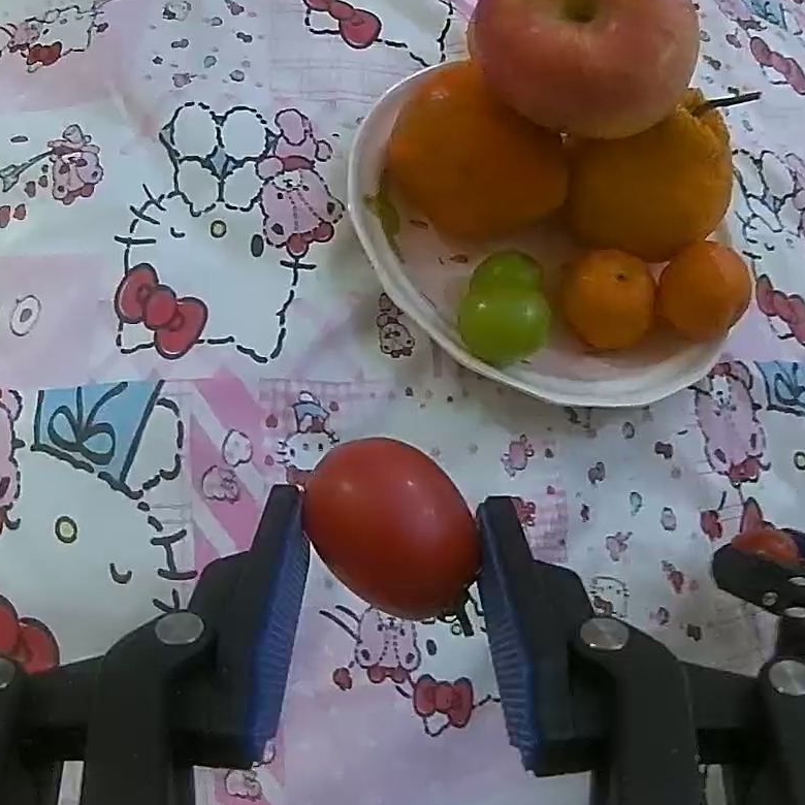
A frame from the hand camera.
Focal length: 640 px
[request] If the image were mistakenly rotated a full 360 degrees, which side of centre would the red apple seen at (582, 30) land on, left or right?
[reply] right
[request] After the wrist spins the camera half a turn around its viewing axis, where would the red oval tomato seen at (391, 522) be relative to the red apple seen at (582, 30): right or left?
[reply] right
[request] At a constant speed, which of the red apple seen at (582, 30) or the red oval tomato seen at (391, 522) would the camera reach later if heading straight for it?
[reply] the red apple
